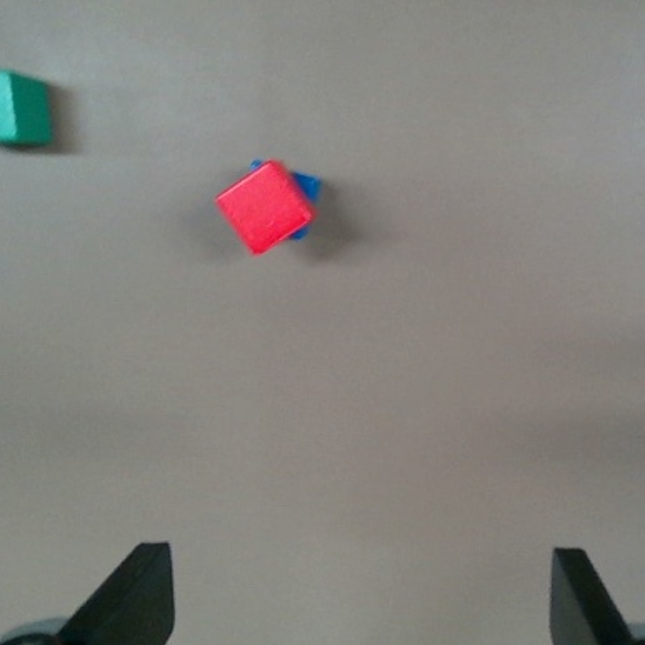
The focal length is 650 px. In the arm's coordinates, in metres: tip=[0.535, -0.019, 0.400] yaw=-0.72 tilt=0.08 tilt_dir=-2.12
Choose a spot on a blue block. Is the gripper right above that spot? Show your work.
Blue block: pixel (309, 184)
Where the gripper would land: (387, 307)
Offset right in the picture ≈ -0.058 m
Offset up in the picture ≈ 0.105 m
Picture right, in the arm's axes = (cos(yaw), sin(yaw)) = (cos(-0.72), sin(-0.72)) = (0.752, -0.659)
Picture up, in the arm's axes = (-sin(yaw), cos(yaw)) = (0.659, 0.752)
Move = offset right × picture right + offset up × picture up = -0.058 × (0.752, -0.659) + 0.105 × (0.659, 0.752) = (0.026, 0.117) m
New position = tip + move = (0.535, -0.019) + (0.026, 0.117) = (0.561, 0.098) m
Distance to move = √(0.026² + 0.117²) = 0.120 m
Lined up (within 0.02 m)? 0.120 ≥ 0.02, so no
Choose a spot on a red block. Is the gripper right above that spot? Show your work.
Red block: pixel (264, 205)
Where the gripper would land: (387, 307)
Offset right in the picture ≈ -0.083 m
Offset up in the picture ≈ 0.088 m
Picture right, in the arm's axes = (cos(yaw), sin(yaw)) = (cos(-0.72), sin(-0.72)) = (0.752, -0.659)
Picture up, in the arm's axes = (-sin(yaw), cos(yaw)) = (0.659, 0.752)
Move = offset right × picture right + offset up × picture up = -0.083 × (0.752, -0.659) + 0.088 × (0.659, 0.752) = (-0.004, 0.121) m
New position = tip + move = (0.535, -0.019) + (-0.004, 0.121) = (0.531, 0.102) m
Distance to move = √((-0.004)² + 0.121²) = 0.121 m
Lined up (within 0.02 m)? 0.121 ≥ 0.02, so no
